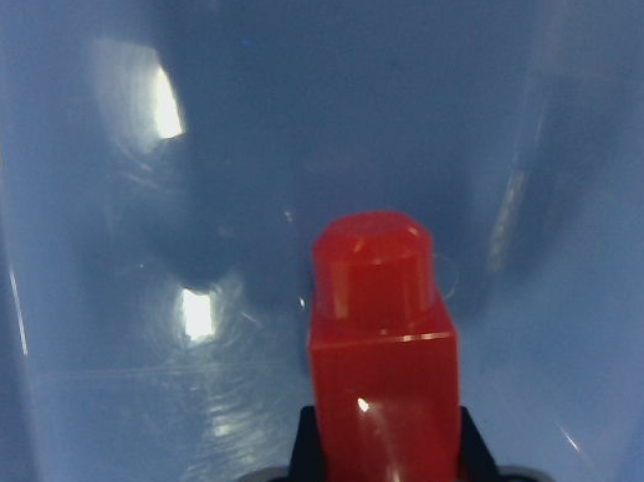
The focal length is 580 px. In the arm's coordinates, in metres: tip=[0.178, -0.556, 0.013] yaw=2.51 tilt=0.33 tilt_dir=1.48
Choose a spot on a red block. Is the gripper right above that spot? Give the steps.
Red block: at (384, 364)
Where the gripper would land: (368, 397)
Offset right in the picture ≈ -0.005 m, after correcting for the viewing angle (in raw pixels, the point is right of the landing spot)
Offset up in the picture ≈ 0.039 m
Picture right, in the arm's axes = (cos(yaw), sin(yaw)) = (cos(2.51), sin(2.51)) = (-0.807, 0.590)
Picture up, in the arm's axes = (-sin(yaw), cos(yaw)) = (-0.590, -0.807)
Move = offset right * picture right + offset up * picture up = -0.005 * (-0.807, 0.590) + 0.039 * (-0.590, -0.807) = (-0.019, -0.034) m
New position = tip + move = (0.178, -0.556) + (-0.019, -0.034) = (0.159, -0.590) m
Length of the move = sqrt((-0.019)^2 + (-0.034)^2) = 0.039 m
Lined up (within 0.02 m)? 0.039 >= 0.02, so no
